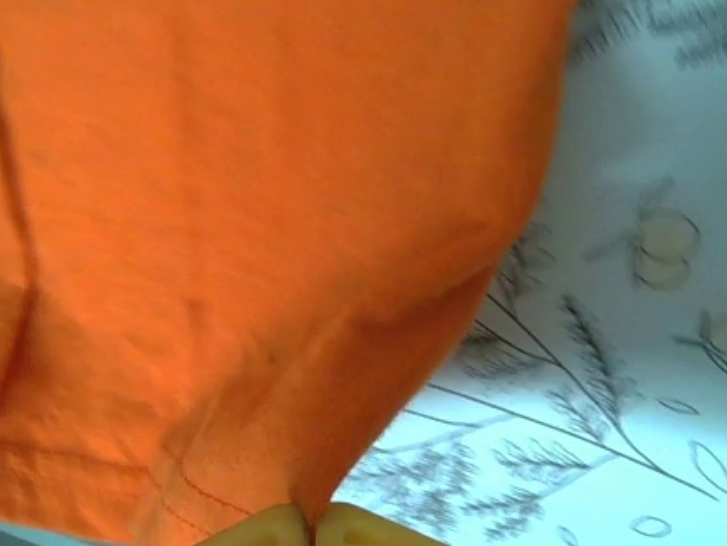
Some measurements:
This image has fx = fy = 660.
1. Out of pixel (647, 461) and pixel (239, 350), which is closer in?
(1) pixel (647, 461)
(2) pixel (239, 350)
(1) pixel (647, 461)
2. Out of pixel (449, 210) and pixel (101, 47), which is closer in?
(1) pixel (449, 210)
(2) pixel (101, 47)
(1) pixel (449, 210)
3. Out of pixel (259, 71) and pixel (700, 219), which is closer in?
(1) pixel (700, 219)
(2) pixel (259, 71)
(1) pixel (700, 219)
